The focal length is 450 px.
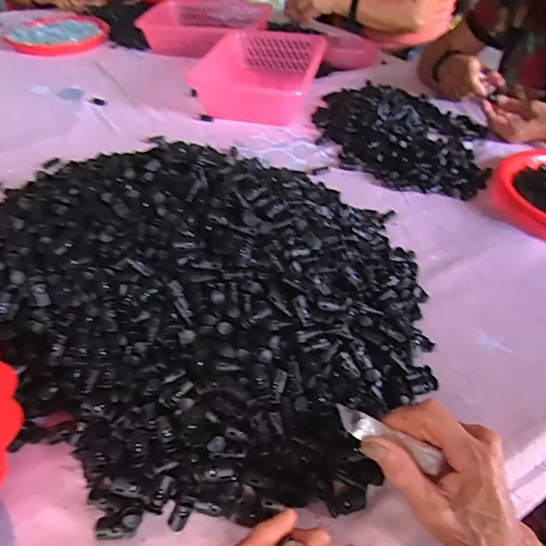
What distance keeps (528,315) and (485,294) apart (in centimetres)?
4.7

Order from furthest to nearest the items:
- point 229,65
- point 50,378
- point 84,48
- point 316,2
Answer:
1. point 316,2
2. point 84,48
3. point 229,65
4. point 50,378

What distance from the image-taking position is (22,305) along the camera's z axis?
40.8 cm

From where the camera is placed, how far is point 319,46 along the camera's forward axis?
927mm

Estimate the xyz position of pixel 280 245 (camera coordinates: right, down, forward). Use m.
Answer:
(0.007, -0.026, 0.422)

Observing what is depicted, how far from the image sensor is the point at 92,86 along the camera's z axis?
956 mm

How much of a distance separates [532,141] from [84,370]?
84.7 centimetres

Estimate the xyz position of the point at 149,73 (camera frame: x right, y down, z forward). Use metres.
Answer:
(-0.280, -0.454, 1.021)

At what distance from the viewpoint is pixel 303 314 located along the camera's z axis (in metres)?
0.383

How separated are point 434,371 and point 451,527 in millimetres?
152

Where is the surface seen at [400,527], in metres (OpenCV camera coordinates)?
(0.091, 0.183, 0.323)

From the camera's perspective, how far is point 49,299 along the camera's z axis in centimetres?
40.0

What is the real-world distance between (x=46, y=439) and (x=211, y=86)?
68.6 centimetres

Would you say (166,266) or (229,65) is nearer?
(166,266)

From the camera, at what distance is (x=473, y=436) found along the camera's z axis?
0.302 meters

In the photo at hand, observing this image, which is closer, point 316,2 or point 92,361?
point 92,361

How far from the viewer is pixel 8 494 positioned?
330mm

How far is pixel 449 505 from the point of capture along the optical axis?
0.290 meters

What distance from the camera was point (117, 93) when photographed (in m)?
0.932

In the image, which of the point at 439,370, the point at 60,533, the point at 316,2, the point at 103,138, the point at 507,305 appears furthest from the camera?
the point at 316,2

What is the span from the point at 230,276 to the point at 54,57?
3.244 ft

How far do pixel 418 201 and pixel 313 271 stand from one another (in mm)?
313

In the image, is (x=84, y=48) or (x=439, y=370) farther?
(x=84, y=48)
